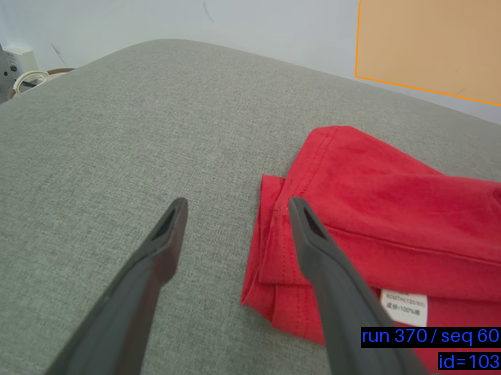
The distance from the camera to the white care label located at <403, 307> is 0.131 metres.
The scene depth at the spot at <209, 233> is 0.151 metres.
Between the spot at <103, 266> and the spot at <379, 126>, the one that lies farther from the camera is the spot at <379, 126>.
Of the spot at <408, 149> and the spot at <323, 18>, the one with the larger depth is the spot at <323, 18>.
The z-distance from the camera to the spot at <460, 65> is 0.510 metres.
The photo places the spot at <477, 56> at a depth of 0.494 metres.
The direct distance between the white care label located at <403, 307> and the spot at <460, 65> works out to 0.587 metres.
